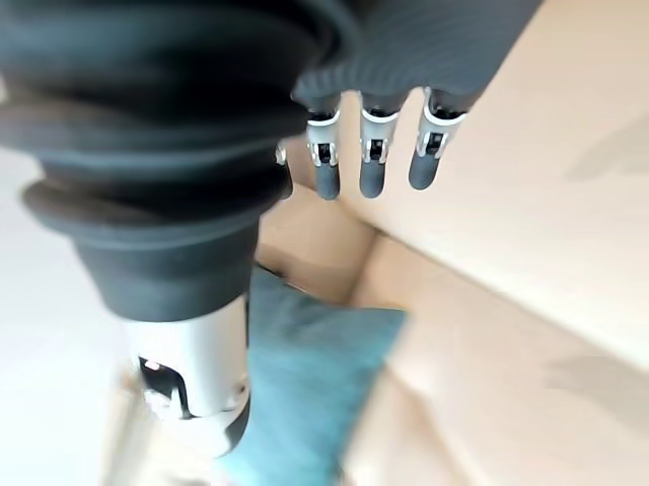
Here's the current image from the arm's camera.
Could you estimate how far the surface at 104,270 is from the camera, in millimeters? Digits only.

66

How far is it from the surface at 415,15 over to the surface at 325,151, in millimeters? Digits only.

105

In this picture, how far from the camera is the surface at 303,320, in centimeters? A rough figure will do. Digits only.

60

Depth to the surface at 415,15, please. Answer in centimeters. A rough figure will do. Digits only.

6

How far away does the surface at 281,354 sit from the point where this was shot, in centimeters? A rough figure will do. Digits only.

57

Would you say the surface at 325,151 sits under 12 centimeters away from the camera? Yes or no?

No.

